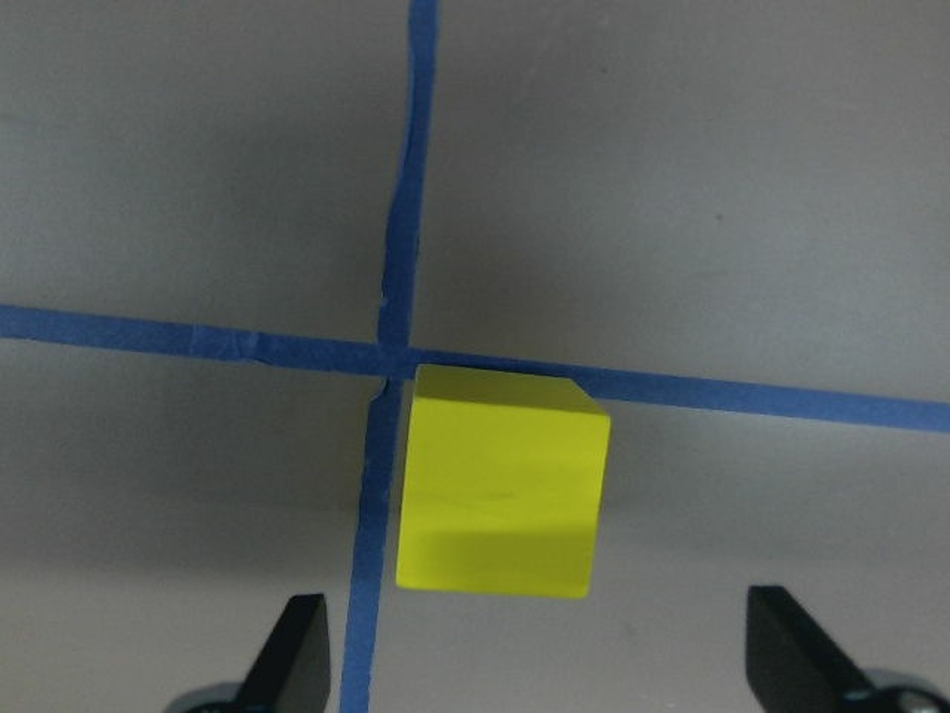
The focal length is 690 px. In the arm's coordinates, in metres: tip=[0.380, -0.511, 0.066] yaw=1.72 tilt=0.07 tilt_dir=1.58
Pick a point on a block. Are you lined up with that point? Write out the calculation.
Block: pixel (505, 483)
Spot straight below the gripper: (524, 577)
Gap right in the picture ~ -0.004 m
Gap up in the picture ~ 0.024 m
Picture right, in the arm's axes = (cos(yaw), sin(yaw)) = (cos(1.72), sin(1.72)) = (-0.149, 0.989)
Picture up, in the arm's axes = (-sin(yaw), cos(yaw)) = (-0.989, -0.149)
Move = gap right * picture right + gap up * picture up = -0.004 * (-0.149, 0.989) + 0.024 * (-0.989, -0.149) = (-0.023, -0.008) m
Target = tip + move = (0.380, -0.511) + (-0.023, -0.008) = (0.357, -0.519) m
Distance to move = sqrt((-0.023)**2 + (-0.008)**2) = 0.024 m
Lined up (within 0.02 m)? 0.024 >= 0.02, so no
